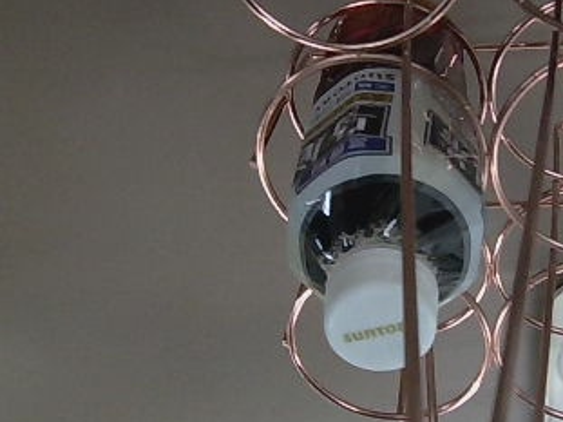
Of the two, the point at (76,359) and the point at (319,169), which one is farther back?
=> The point at (76,359).
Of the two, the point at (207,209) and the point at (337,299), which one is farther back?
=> The point at (207,209).
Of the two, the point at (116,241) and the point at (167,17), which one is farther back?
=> The point at (116,241).
